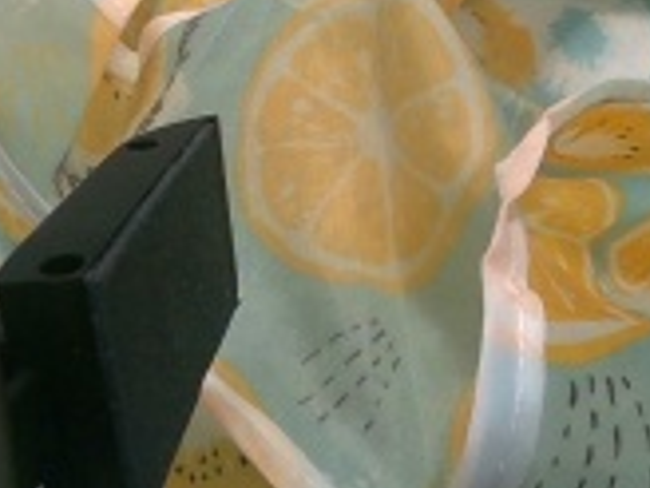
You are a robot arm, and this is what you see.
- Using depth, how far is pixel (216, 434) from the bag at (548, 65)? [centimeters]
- 11.9 centimeters.
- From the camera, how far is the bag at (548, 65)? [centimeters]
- 20.7 centimeters.
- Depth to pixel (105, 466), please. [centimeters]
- 7.9 centimeters.
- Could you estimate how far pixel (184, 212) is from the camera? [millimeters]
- 94 millimeters.
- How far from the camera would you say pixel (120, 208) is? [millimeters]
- 85 millimeters.
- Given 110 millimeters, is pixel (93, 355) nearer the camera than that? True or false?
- True.
